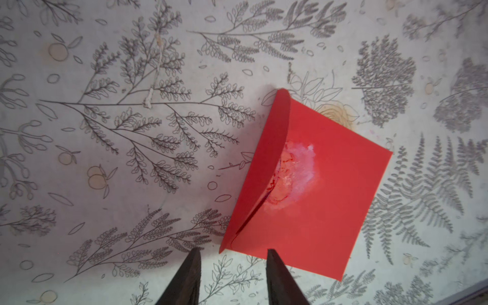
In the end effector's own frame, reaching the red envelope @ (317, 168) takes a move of 5.9 cm right, 2.4 cm up and 4.7 cm forward.
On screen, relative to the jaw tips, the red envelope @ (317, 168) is higher.
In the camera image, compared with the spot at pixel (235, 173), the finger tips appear lower.
